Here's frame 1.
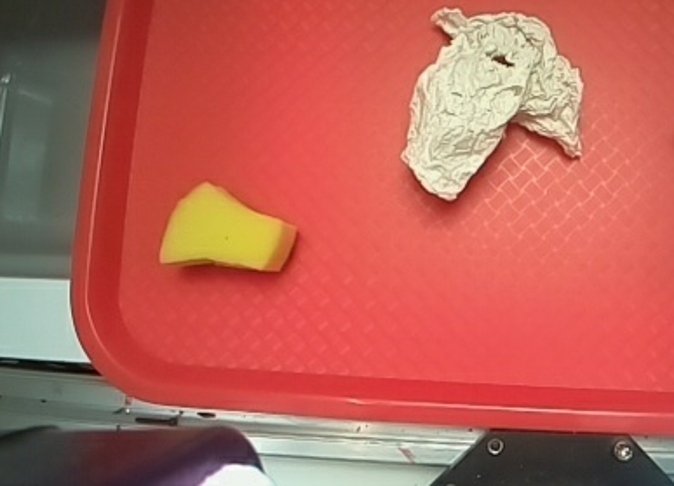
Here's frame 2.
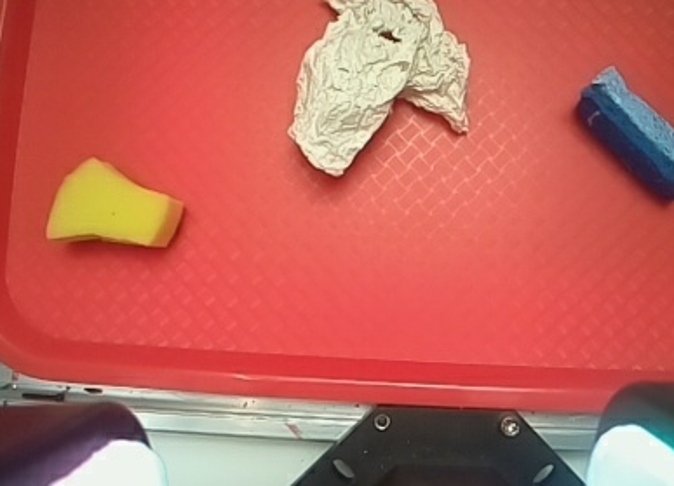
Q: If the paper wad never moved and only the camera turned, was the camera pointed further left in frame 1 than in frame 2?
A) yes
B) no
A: A)
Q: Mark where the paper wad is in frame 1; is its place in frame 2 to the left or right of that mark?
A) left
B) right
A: A)
